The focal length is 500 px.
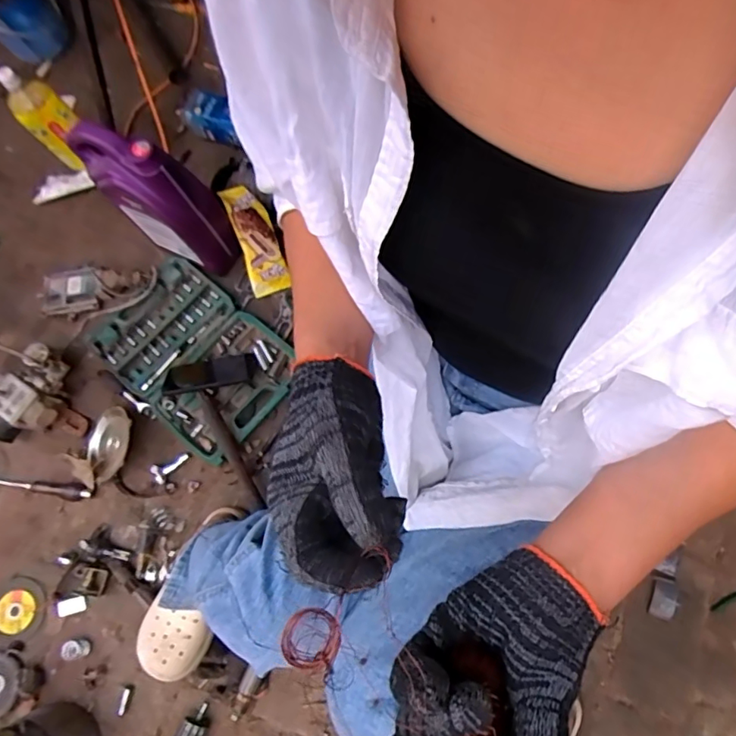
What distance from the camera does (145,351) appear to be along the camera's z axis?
0.994m

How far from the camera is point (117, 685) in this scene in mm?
805

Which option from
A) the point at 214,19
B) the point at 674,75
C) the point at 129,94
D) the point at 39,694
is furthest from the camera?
the point at 129,94

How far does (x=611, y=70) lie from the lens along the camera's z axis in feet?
0.533

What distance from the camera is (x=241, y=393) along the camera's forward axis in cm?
93.6

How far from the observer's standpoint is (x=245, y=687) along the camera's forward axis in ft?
2.476

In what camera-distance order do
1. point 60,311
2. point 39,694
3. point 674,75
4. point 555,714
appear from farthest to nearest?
point 60,311
point 39,694
point 555,714
point 674,75

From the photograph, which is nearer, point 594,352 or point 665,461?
point 594,352

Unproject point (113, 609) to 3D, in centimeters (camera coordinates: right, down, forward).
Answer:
(-40.0, 38.6, 84.5)

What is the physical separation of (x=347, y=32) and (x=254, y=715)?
34.65 inches

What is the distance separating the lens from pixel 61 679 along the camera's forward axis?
0.818 m

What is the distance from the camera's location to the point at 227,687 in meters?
0.777

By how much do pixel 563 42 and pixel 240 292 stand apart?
0.922m

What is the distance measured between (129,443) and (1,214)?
0.672 meters

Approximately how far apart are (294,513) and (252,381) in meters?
0.674

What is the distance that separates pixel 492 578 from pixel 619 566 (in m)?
0.076

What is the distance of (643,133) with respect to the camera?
0.554ft

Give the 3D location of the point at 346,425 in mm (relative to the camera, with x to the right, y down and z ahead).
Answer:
(-10, 32, 283)

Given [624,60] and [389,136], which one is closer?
[624,60]

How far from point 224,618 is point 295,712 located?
1.433 feet

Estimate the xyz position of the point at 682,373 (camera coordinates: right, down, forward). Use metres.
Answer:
(0.144, 0.002, 0.212)

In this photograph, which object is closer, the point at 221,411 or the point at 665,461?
the point at 665,461

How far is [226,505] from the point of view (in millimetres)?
894
